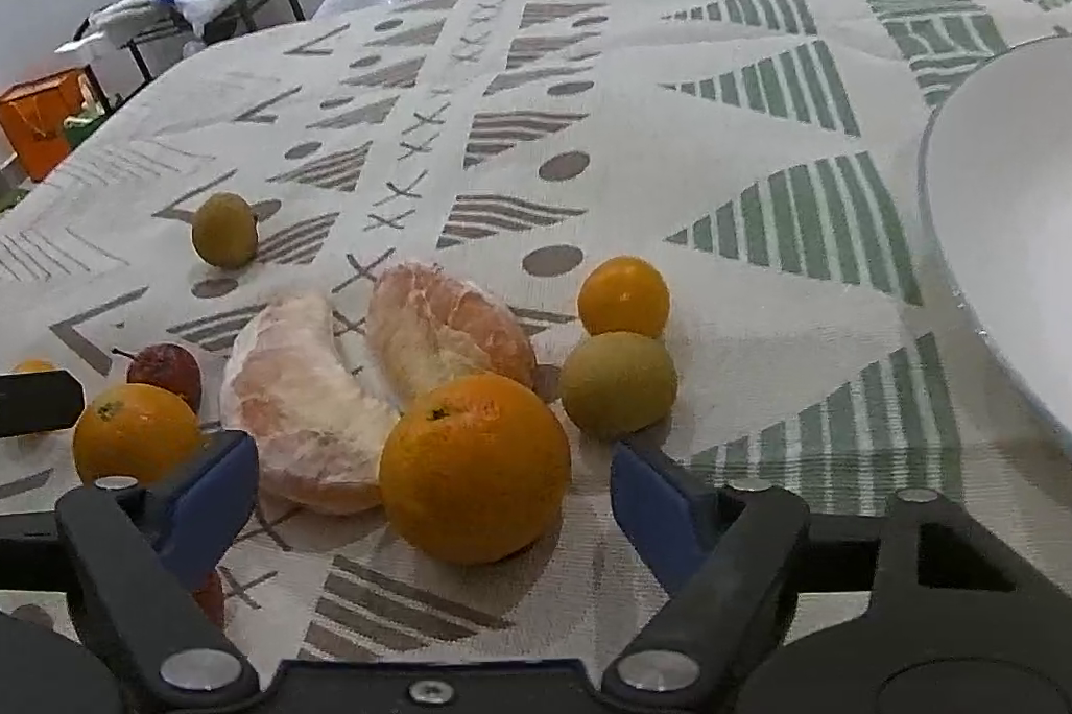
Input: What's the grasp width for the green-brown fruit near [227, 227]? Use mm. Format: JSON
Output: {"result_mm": 24}
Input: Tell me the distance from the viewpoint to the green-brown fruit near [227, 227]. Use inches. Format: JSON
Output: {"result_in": 11.2}
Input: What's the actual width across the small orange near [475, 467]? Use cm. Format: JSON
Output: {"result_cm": 4.2}
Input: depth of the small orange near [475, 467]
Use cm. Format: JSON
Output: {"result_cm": 15.4}
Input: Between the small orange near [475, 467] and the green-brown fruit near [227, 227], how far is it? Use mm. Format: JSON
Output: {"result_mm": 165}
